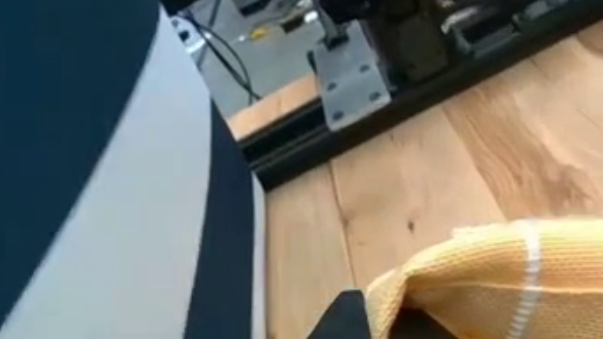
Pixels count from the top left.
depth order the spot at [108, 216] vs the spot at [297, 180] - farther = spot at [297, 180]
depth order the spot at [115, 88] vs the spot at [445, 187] - farther = spot at [445, 187]
depth order the spot at [414, 144] vs the spot at [159, 266] - farther = spot at [414, 144]
